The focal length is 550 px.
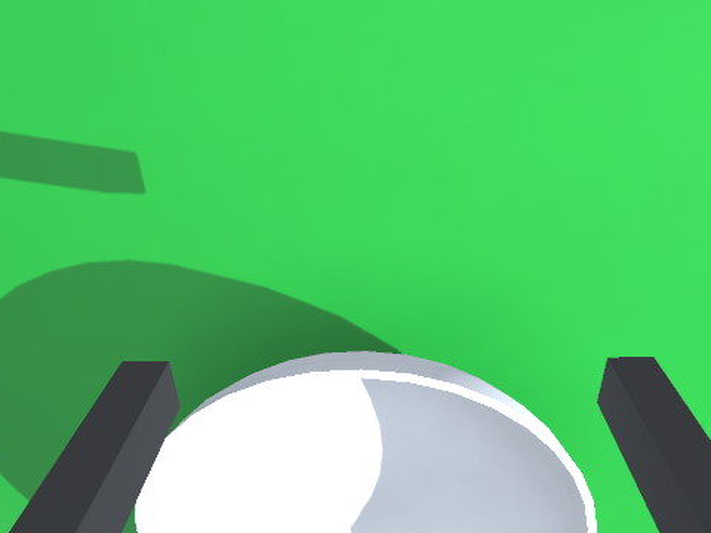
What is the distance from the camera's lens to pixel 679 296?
0.192 metres

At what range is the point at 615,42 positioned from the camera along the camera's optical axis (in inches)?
6.09

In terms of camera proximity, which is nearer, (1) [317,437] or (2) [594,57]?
(2) [594,57]

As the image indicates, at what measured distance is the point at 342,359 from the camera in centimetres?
17.0

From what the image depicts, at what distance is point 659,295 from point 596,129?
0.069m

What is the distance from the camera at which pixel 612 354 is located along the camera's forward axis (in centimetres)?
20.6

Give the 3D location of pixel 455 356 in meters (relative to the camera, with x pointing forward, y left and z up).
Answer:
(0.212, -0.039, -0.035)

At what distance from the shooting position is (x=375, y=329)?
20.9cm

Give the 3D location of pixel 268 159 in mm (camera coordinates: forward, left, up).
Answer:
(180, 28, 35)

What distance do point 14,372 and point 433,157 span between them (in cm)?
18.8

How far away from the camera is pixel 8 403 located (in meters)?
0.240

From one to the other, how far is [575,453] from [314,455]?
0.367ft

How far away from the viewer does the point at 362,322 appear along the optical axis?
0.208 meters

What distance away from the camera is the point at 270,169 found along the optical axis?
0.596 ft

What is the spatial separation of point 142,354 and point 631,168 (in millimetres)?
191
